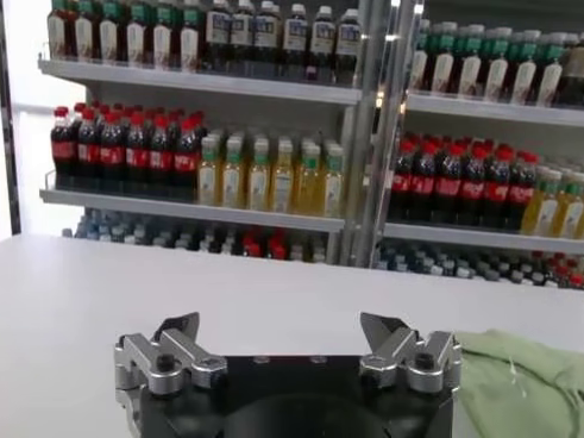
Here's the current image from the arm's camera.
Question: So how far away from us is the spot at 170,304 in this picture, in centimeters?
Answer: ~44.8 centimeters.

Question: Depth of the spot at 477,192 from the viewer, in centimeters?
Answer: ~116.8 centimeters.

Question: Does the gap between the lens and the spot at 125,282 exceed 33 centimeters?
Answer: Yes.

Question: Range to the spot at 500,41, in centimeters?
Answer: ~111.4 centimeters.

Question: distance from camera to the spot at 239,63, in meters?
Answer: ~1.079 meters.

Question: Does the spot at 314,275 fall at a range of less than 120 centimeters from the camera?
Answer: Yes.

